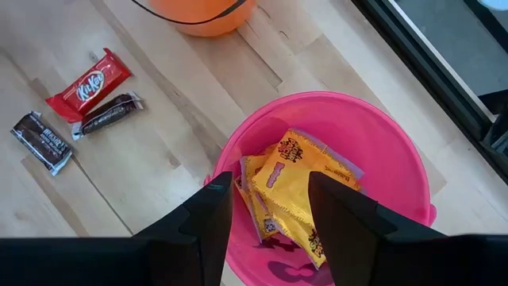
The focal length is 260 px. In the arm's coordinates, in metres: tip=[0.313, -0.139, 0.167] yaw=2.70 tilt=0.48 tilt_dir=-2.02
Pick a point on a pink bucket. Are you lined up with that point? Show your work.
Pink bucket: at (382, 161)
Going straight down, the gripper lands at: (264, 178)
Offset right in the image ≈ 0.092 m
Offset up in the image ≈ 0.015 m
Image right, in the arm's axes = (cos(yaw), sin(yaw)) = (cos(2.70), sin(2.70)) = (-0.904, 0.427)
Image up, in the arm's axes = (-sin(yaw), cos(yaw)) = (-0.427, -0.904)
Move = offset right × image right + offset up × image up = 0.092 × (-0.904, 0.427) + 0.015 × (-0.427, -0.904) = (-0.090, 0.026) m
New position = tip + move = (0.313, -0.139) + (-0.090, 0.026) = (0.223, -0.113) m
Length of the move = √((-0.090)² + 0.026²) = 0.094 m
Lined up (within 0.02 m)? 0.094 ≥ 0.02, so no
